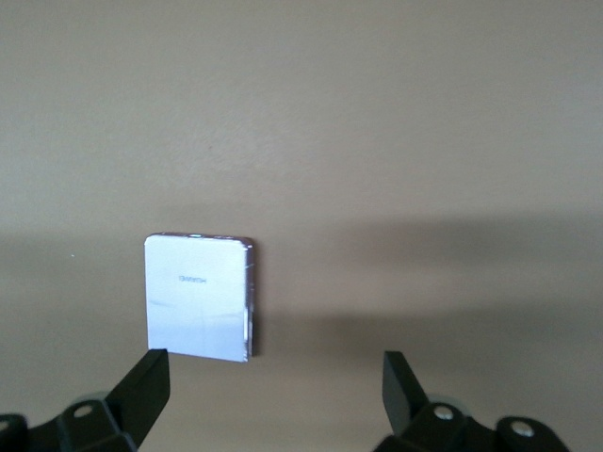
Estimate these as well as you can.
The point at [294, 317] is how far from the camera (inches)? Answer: It's 10.2 in away.
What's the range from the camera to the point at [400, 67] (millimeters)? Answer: I'd say 229 mm.
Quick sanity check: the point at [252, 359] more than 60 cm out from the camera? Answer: Nope
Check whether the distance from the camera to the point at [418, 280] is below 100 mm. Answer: Nope
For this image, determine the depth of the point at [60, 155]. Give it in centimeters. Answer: It's about 26.7 cm away.
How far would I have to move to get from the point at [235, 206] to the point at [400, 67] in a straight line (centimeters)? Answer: Looks like 14.1 cm.
